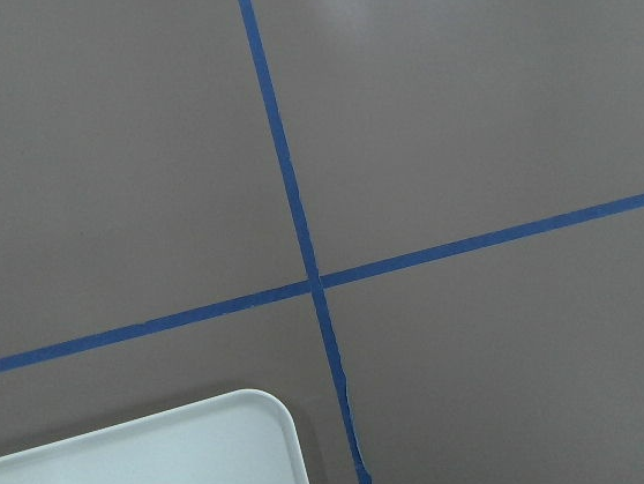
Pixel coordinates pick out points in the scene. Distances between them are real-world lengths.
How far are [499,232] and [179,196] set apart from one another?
0.826 ft

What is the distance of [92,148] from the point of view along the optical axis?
1.397 ft

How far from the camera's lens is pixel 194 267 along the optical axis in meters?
0.414

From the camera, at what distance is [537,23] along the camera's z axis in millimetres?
441

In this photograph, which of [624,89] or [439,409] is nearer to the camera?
[439,409]

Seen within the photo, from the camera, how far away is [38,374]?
1.322 ft

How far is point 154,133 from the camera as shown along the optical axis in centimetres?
42.8

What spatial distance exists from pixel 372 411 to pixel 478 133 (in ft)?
0.765

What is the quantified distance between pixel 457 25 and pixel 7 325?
42.5 cm

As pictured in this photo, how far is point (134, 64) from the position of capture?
1.427ft

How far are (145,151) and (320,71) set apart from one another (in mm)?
153

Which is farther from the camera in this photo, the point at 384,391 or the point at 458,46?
the point at 458,46

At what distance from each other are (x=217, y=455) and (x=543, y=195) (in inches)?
12.50

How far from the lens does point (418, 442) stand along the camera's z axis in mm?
398

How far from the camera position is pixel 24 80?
0.433 meters

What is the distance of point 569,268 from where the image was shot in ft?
1.361

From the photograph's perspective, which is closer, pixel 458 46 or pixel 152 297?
pixel 152 297

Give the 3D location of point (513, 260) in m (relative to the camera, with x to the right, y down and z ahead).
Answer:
(0.149, 0.014, 0.416)

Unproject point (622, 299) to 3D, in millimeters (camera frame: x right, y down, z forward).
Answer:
(234, 45, 412)

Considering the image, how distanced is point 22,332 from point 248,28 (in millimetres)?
294

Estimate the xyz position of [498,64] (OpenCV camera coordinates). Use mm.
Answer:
(145, -147, 436)
